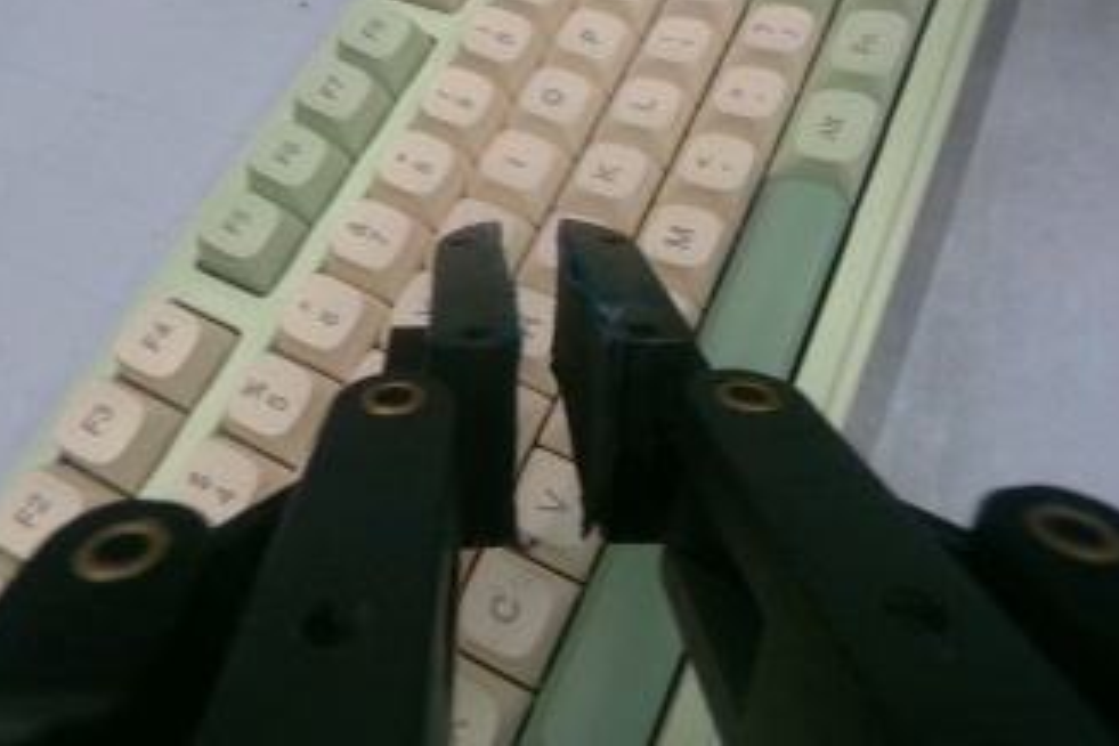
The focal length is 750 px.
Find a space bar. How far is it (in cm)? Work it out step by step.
Location: (607, 686)
Endpoints: (569, 634), (673, 679)
Span in the image = sqrt((673 - 569)**2 + (679 - 634)**2) = 113 px
Physical span ~ 1.7 cm
Distance = focal length * physical span / span in the image = 750 * 1.7 / 113 = 11.3 cm
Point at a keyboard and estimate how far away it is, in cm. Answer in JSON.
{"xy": [679, 83], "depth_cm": 16.2}
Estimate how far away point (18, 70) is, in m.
0.253
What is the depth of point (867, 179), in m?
0.152
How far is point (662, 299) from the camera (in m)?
0.089
